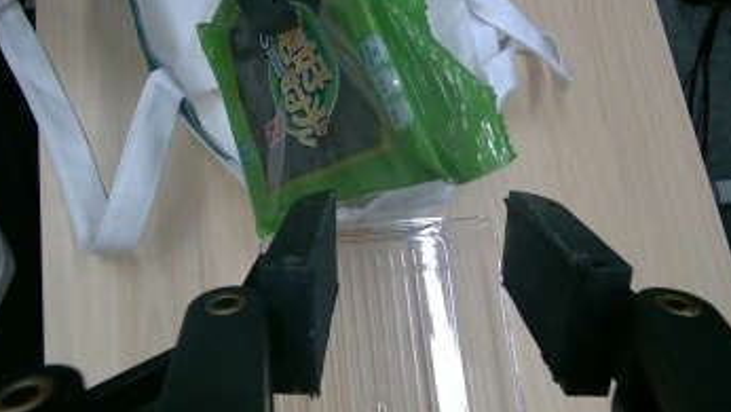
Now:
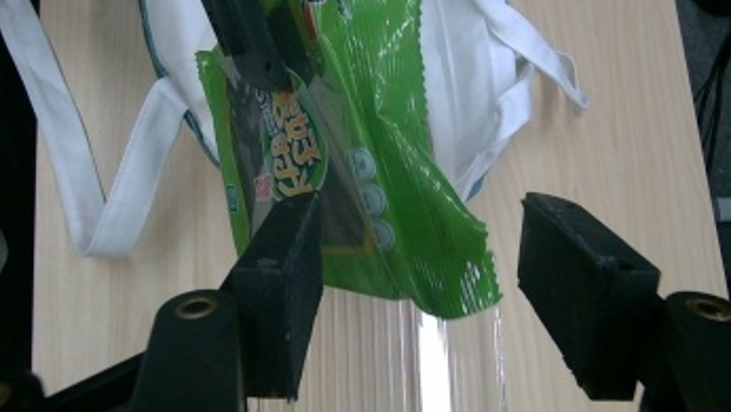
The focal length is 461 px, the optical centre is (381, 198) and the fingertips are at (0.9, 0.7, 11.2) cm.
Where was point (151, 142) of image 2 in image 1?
[150, 133]
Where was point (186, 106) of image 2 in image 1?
[182, 94]
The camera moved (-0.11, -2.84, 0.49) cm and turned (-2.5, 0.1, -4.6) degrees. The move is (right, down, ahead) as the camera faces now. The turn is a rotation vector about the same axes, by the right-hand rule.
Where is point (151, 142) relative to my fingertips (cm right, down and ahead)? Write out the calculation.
In image 1: (150, 133)
Lens distortion: small
Corrected for the turn = (150, 133) rotated by (2.5, -0.1, 4.6) degrees = (154, 94)
Parallax in y = 94 - 142 = -48 px
Pixels from centre = 94 - 198 = -104 px
Depth = (focal length × move down - pixels from centre × move ahead) / parallax = (461 × (-2.84) - (-104) × 0.49) / (-48) = (-1309.24 - (-50.96)) / (-48) = -1258.28 / (-48) = 26.2 cm
Right of the camera = (x - centre x) × depth / focal length = (151 - 381) × 26.2 / 461 = -13.1 cm
Down from the camera = (y - centre y) × depth / focal length = (142 - 198) × 26.2 / 461 = -3.2 cm
Offset = (right, down, depth) - fingertips = (-13.1, -3.2, 26.2) - (0.9, 0.7, 11.2) = (-14.0, -3.9, 15.0) cm
Between the fingers? no
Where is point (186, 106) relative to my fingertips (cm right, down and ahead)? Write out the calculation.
In image 1: (182, 94)
Lens distortion: small
Corrected for the turn = (182, 94) rotated by (2.5, -0.1, 4.6) degrees = (189, 57)
Parallax in y = 57 - 106 = -49 px
Pixels from centre = 57 - 198 = -141 px
Depth = (focal length × move down - pixels from centre × move ahead) / parallax = (461 × (-2.84) - (-141) × 0.49) / (-49) = (-1309.24 - (-69.09)) / (-49) = -1240.15 / (-49) = 25.3 cm
Right of the camera = (x - centre x) × depth / focal length = (186 - 381) × 25.3 / 461 = -10.7 cm
Down from the camera = (y - centre y) × depth / focal length = (106 - 198) × 25.3 / 461 = -5.0 cm
Offset = (right, down, depth) - fingertips = (-10.7, -5.0, 25.3) - (0.9, 0.7, 11.2) = (-11.6, -5.7, 14.1) cm
Between the fingers? no
